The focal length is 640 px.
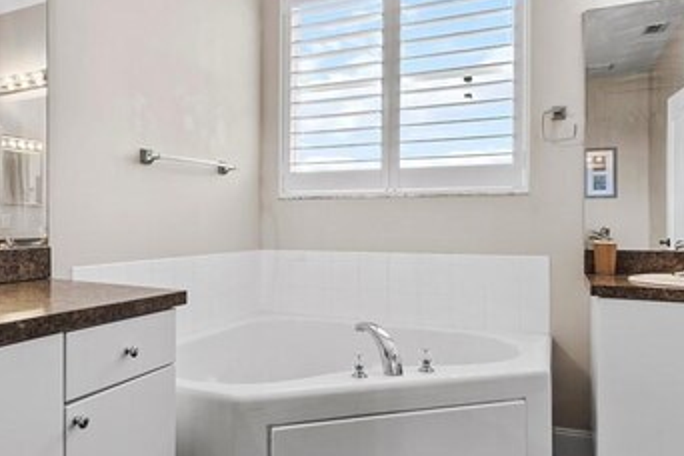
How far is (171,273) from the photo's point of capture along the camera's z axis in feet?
8.67

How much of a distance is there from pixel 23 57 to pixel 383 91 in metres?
1.88

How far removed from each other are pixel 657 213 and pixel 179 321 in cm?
205

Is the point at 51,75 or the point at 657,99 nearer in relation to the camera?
the point at 51,75

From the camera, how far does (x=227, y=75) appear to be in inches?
124

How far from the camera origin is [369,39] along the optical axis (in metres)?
3.31

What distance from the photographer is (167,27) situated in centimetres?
262

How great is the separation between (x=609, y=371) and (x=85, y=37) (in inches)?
88.0

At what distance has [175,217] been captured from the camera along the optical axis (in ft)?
8.94

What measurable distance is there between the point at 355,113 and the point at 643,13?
131 cm

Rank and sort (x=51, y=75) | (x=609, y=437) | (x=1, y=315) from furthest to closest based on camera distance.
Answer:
(x=609, y=437)
(x=51, y=75)
(x=1, y=315)

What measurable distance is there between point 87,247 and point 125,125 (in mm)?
508

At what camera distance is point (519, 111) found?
308cm

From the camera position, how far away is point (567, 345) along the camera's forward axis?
10.1 ft

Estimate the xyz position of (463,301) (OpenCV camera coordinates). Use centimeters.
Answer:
(54, 33, 315)

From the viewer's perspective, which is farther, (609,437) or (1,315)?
(609,437)

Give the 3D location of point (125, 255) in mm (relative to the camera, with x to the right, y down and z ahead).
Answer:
(-839, 105, 2391)

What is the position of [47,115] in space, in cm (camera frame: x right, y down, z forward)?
(-96, -37, 195)

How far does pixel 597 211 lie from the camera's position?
117 inches

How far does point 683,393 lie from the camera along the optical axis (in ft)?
8.04

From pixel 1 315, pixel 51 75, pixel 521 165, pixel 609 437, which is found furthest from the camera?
pixel 521 165

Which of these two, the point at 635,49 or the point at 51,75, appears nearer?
the point at 51,75

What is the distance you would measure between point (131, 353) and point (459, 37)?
7.52 ft
